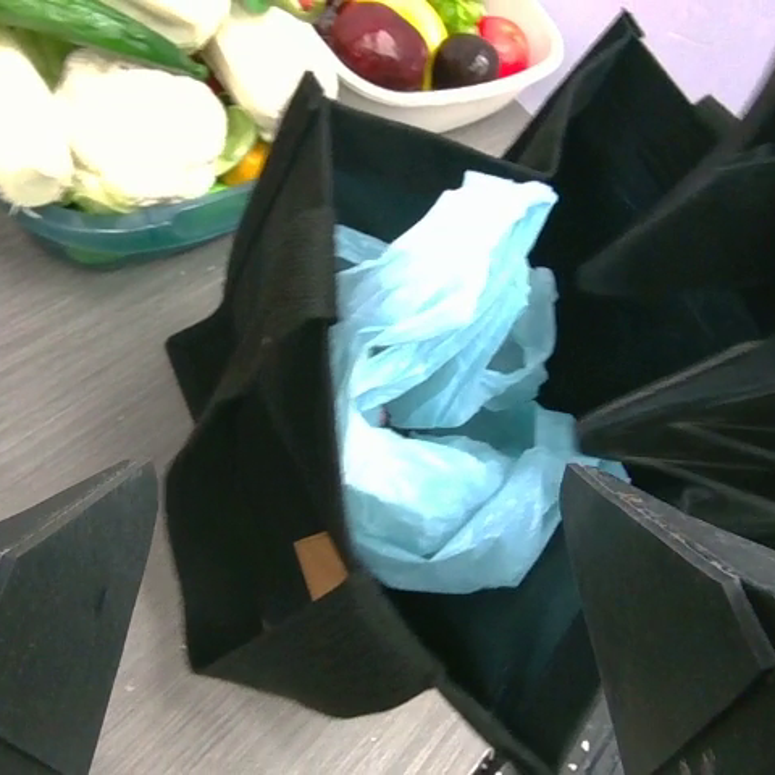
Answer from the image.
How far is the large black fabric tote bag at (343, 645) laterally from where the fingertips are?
0.5 cm left.
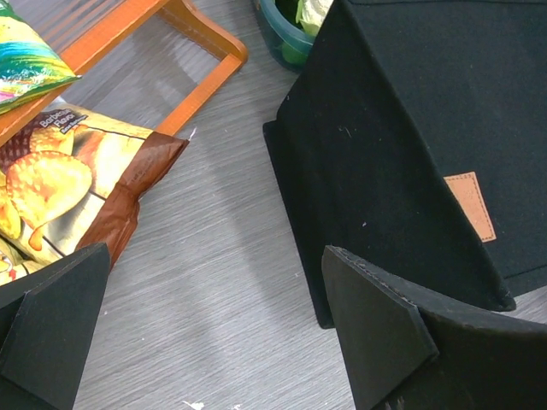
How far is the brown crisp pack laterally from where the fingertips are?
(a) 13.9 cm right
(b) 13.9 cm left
(b)
